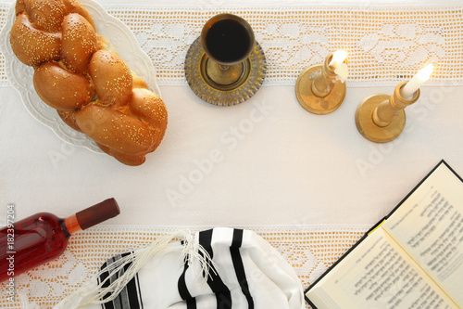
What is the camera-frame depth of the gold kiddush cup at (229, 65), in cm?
79.1
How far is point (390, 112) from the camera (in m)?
0.794
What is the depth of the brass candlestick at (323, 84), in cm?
79.9
